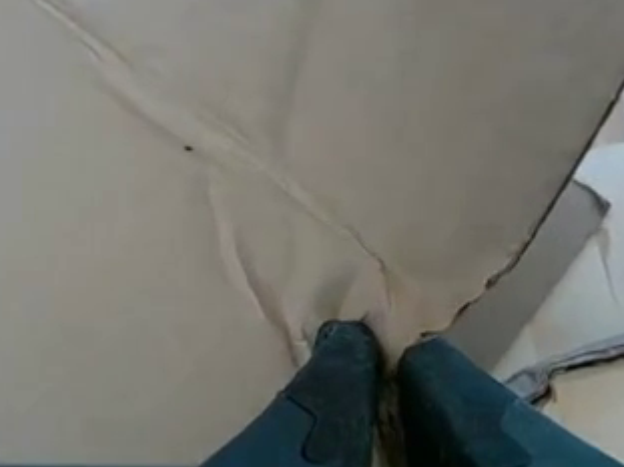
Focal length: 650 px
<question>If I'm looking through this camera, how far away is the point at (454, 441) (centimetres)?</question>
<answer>6.5 centimetres</answer>
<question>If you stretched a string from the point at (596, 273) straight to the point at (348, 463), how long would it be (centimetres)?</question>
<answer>30.5 centimetres</answer>
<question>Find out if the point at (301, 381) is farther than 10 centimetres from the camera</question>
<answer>no</answer>
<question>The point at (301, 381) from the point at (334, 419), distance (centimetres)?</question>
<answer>1.0 centimetres</answer>
